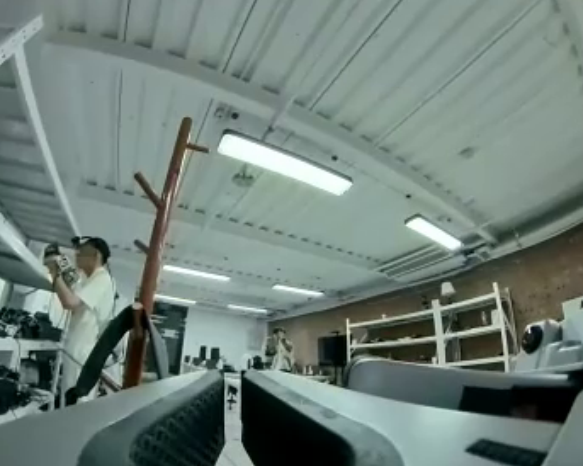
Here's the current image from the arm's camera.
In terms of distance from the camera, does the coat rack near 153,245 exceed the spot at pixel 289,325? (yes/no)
No.
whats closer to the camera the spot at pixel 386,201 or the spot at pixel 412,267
The spot at pixel 386,201.
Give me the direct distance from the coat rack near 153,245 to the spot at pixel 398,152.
2.49m.
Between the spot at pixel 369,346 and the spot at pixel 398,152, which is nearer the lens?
The spot at pixel 398,152.
